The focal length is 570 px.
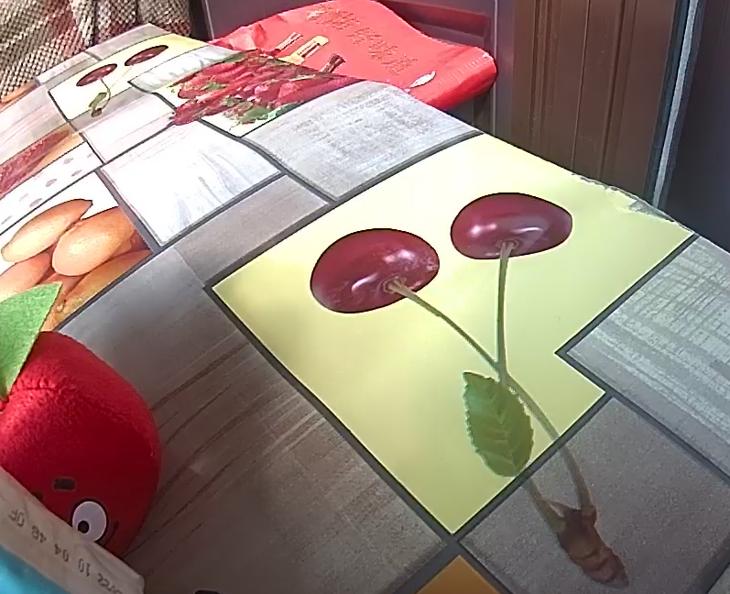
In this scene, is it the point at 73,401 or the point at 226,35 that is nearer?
the point at 73,401

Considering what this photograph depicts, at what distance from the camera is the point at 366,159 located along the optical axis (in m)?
0.23

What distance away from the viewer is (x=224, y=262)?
197mm

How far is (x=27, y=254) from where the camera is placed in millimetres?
243

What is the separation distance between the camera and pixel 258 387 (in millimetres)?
152

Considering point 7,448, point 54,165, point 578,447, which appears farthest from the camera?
point 54,165

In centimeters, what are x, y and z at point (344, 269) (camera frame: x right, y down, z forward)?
(-0.7, -0.9, 18.1)

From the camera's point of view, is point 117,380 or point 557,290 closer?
point 117,380

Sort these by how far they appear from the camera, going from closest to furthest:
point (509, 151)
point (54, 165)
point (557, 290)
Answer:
point (557, 290) < point (509, 151) < point (54, 165)

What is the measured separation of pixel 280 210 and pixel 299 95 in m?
0.10

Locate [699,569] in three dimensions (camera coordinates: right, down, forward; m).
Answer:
(0.069, 0.055, 0.092)

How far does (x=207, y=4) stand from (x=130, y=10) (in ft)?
0.35

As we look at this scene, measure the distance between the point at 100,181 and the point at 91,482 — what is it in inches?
8.31

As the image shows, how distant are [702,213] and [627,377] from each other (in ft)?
1.15

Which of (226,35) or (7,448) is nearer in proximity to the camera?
(7,448)

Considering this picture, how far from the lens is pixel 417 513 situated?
0.12m

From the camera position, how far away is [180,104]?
12.97 inches

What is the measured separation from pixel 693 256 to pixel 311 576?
5.72 inches

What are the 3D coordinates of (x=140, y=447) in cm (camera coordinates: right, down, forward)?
(-5.3, 3.2, 12.1)

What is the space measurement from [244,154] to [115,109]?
178 millimetres

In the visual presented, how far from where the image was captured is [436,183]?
208 millimetres

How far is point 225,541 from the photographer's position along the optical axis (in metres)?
0.12

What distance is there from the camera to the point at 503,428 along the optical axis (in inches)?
5.03
